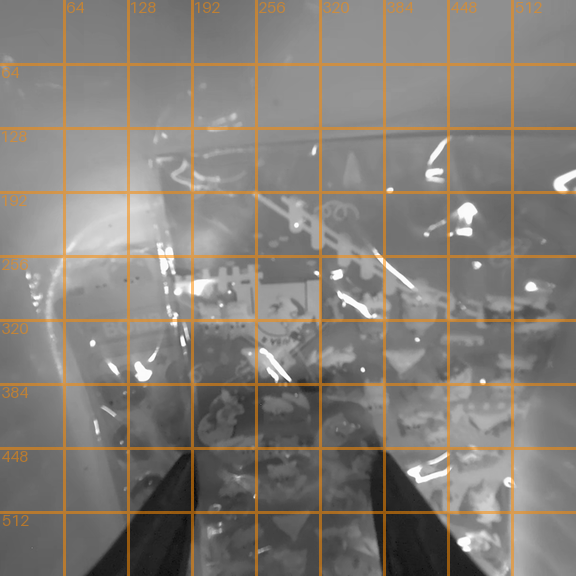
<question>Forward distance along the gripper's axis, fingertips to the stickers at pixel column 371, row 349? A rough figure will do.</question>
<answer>11 mm</answer>
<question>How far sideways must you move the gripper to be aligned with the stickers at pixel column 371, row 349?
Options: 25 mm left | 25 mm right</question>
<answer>25 mm right</answer>
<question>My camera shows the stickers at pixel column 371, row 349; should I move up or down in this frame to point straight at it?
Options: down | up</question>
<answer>up</answer>
